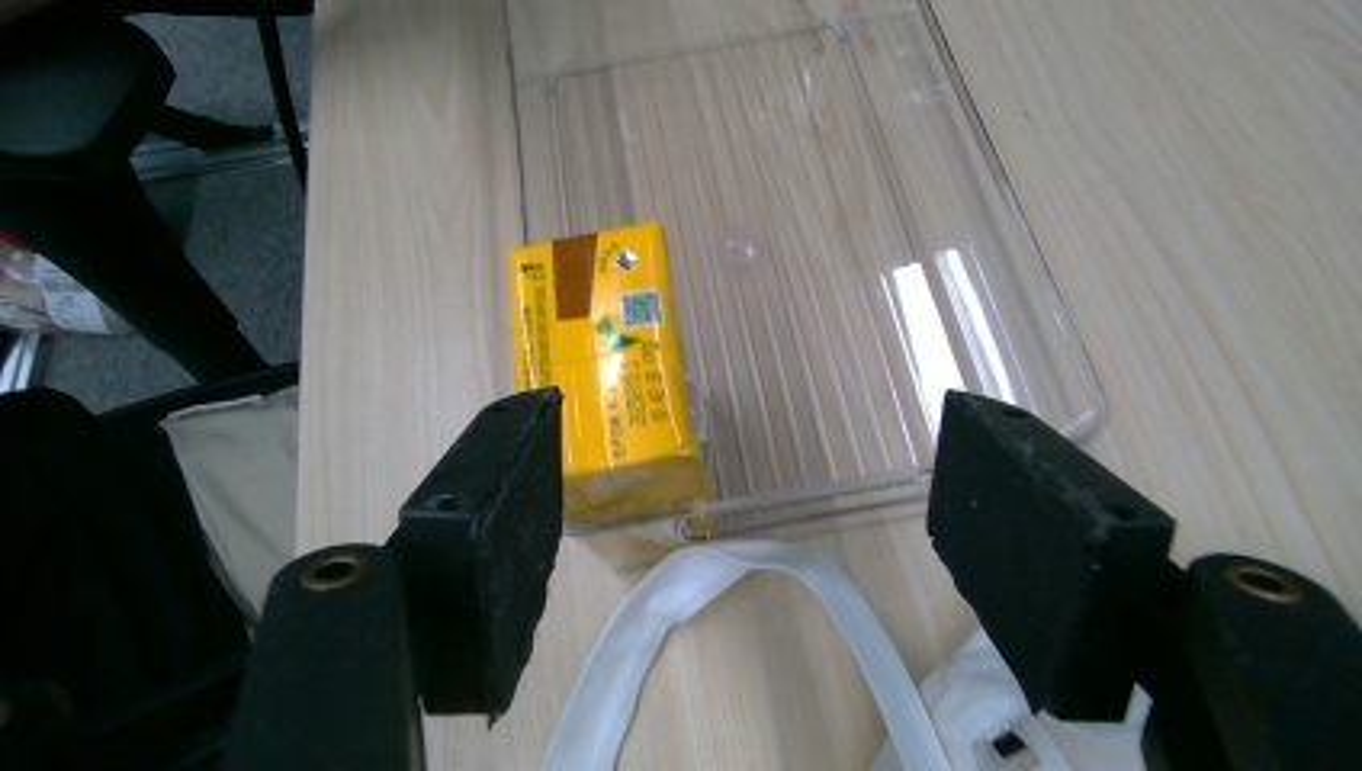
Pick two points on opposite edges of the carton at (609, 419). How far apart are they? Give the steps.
True size ≈ 7.4 cm
Endpoints: (577, 237), (628, 522)
Apparent size = sqrt((628 - 577)^2 + (522 - 237)^2) = 290 px
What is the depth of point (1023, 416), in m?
0.089
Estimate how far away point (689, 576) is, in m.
0.233
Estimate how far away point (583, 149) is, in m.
0.337
